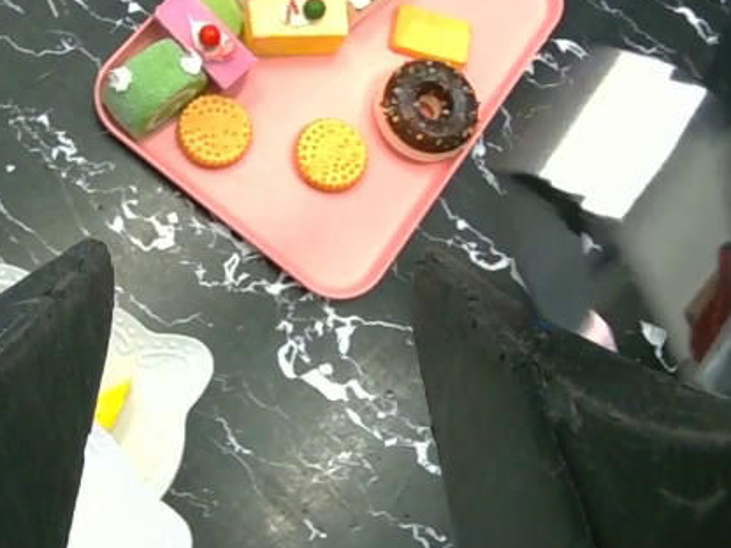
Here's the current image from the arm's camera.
- In a Ken Burns effect going from the green roll seen at (157, 81) to the chocolate donut seen at (426, 106), does the view drift left or right?
= right
- A box must be placed so both the chocolate donut seen at (426, 106) and the green roll seen at (157, 81) are to its left in the image. Which one should it sit just beside, the green roll seen at (157, 81) or the chocolate donut seen at (426, 106)?
= the chocolate donut
